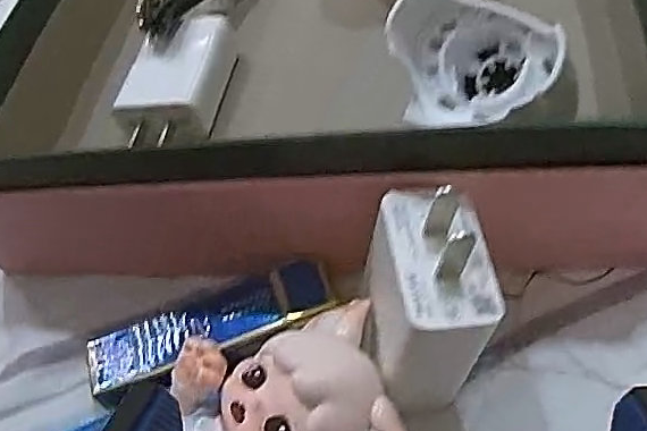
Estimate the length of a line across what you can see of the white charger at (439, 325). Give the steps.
Physical span ≈ 5.6 cm
Edge pixels: (421, 190), (450, 401)
Apparent span = √((450 - 421)² + (401 - 190)²) = 213 px
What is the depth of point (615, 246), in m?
0.196
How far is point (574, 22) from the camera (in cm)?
26.5
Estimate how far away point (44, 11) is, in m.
0.259
